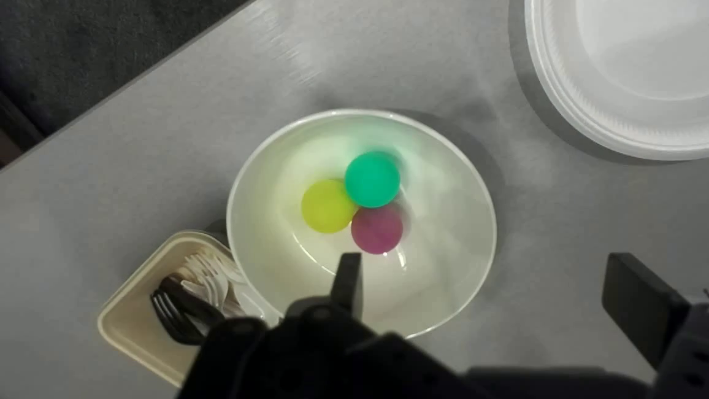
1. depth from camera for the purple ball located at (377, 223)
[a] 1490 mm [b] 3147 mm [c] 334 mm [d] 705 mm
[c]
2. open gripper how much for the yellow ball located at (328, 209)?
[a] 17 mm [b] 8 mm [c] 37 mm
[c]
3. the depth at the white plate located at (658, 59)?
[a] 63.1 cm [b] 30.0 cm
[b]
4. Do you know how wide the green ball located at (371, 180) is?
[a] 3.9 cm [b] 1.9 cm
[a]
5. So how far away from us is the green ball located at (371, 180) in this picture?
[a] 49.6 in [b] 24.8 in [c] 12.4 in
[c]
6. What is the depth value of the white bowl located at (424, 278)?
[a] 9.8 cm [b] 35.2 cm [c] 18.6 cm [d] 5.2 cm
[b]
